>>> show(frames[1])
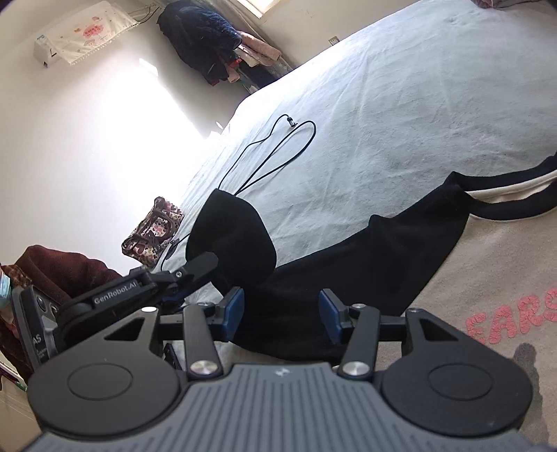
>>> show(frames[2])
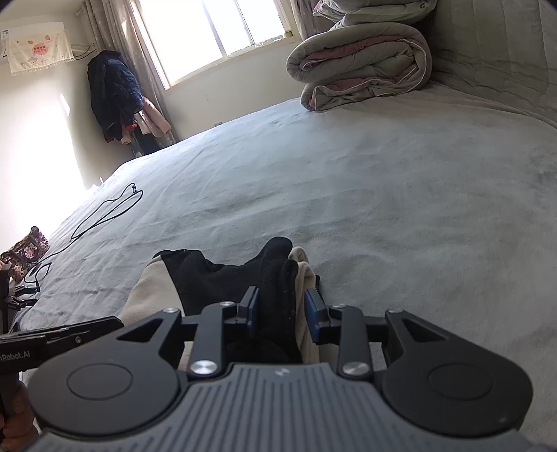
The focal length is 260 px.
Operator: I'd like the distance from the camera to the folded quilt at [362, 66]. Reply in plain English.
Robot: The depth of the folded quilt at [362, 66] is 2 feet.
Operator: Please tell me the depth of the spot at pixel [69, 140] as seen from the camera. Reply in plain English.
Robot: The range from the camera to the spot at pixel [69, 140] is 5 feet.
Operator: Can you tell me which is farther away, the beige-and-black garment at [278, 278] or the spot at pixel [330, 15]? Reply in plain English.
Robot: In terms of distance to the camera, between the beige-and-black garment at [278, 278] and the spot at pixel [330, 15] the larger belongs to the spot at pixel [330, 15].
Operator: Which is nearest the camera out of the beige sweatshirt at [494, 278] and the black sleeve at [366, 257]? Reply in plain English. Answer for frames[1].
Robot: Checking the beige sweatshirt at [494, 278] against the black sleeve at [366, 257], the one with less depth is the beige sweatshirt.
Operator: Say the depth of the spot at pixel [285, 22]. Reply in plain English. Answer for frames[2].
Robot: The depth of the spot at pixel [285, 22] is 6 feet.
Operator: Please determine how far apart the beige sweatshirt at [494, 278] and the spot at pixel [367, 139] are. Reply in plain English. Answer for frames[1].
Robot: The distance of the beige sweatshirt at [494, 278] from the spot at pixel [367, 139] is about 1 foot.
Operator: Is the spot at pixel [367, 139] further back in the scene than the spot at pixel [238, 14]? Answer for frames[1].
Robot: no
